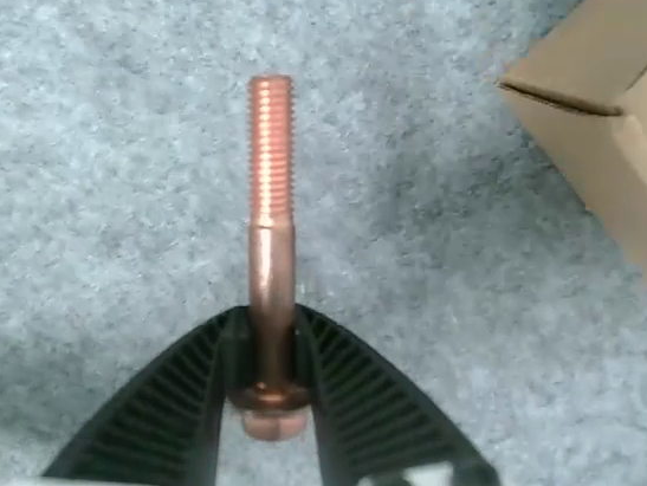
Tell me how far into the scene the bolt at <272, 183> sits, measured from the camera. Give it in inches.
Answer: 4.7 inches.
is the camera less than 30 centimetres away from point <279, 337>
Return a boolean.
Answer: true
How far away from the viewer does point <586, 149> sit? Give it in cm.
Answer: Around 16.2 centimetres.
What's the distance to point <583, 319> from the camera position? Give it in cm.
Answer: Point <583, 319> sits about 24.1 centimetres away.
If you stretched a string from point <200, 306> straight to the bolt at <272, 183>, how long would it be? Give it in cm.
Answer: Close to 10.9 centimetres.
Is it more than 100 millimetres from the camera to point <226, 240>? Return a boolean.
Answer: true
